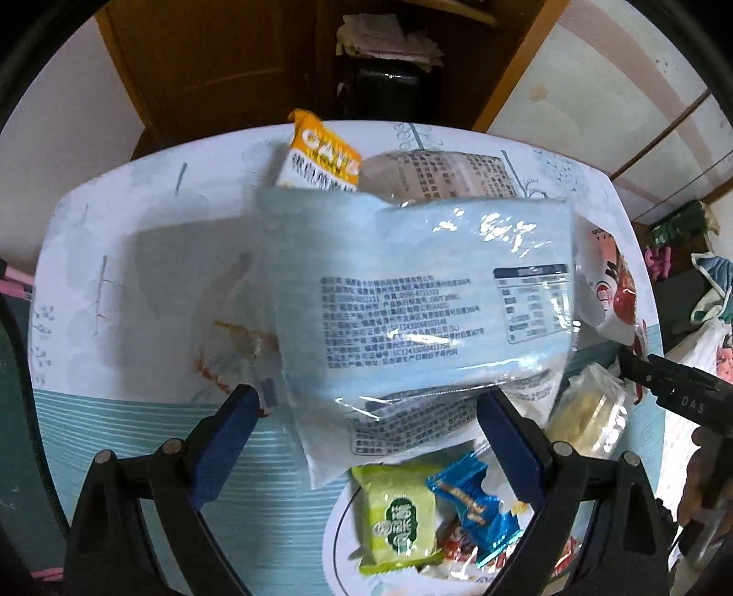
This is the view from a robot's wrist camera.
Prompt: Depth estimate for pixel (253, 480), please.
(1) 24 millimeters
(2) 115 millimeters
(3) 53 millimeters
Response: 2

Prompt: Depth to pixel (224, 183), please.
(1) 323 millimeters
(2) 696 millimeters
(3) 69 millimeters
(4) 149 millimeters
Response: 4

Prompt: Are the camera and pixel (408, 518) separated by more than 40 millimeters?
(1) No
(2) Yes
Response: 2

Prompt: pixel (255, 473) vs pixel (447, 225), which is further away
(1) pixel (255, 473)
(2) pixel (447, 225)
Response: 1

Prompt: In this picture, how far from the camera is pixel (464, 529)?
(1) 55 millimeters
(2) 104 millimeters
Response: 2

